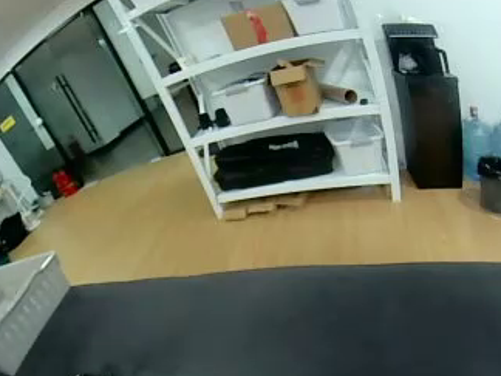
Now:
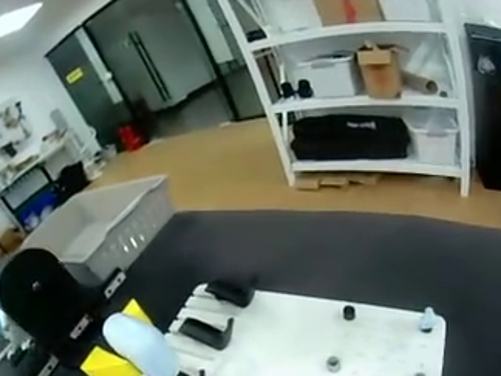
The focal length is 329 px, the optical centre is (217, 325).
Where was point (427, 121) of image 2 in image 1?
[350, 131]
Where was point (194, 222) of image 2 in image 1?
[82, 300]
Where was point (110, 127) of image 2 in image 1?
[45, 174]
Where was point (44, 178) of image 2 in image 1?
out of view
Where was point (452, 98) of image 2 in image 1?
[372, 104]
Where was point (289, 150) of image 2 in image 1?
[213, 182]
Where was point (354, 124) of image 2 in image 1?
[276, 146]
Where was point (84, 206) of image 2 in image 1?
out of view
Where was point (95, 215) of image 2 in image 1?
[5, 292]
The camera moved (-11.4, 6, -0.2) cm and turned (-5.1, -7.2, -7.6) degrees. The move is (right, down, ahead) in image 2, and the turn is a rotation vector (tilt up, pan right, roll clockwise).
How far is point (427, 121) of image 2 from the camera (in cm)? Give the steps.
Match in image 1: (350, 131)
Lens distortion: too large to triangulate
Depth ≈ 135.1 cm
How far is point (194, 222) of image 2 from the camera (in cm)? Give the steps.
Match in image 1: (82, 300)
Lens distortion: too large to triangulate
Depth ≈ 55.9 cm
